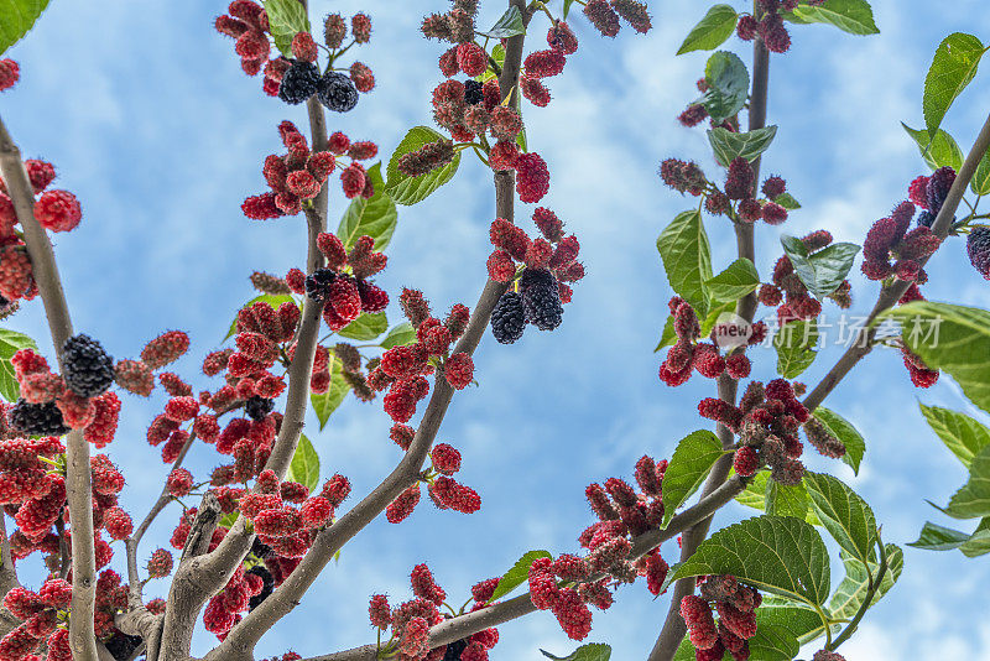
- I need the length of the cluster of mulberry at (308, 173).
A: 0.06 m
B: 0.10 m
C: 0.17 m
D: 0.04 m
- A: 0.06 m
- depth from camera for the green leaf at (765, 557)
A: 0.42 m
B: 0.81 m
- A: 0.42 m
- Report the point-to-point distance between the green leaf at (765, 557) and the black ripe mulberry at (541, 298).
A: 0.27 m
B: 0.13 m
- B: 0.13 m
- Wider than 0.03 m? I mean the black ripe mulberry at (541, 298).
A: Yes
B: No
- B: No
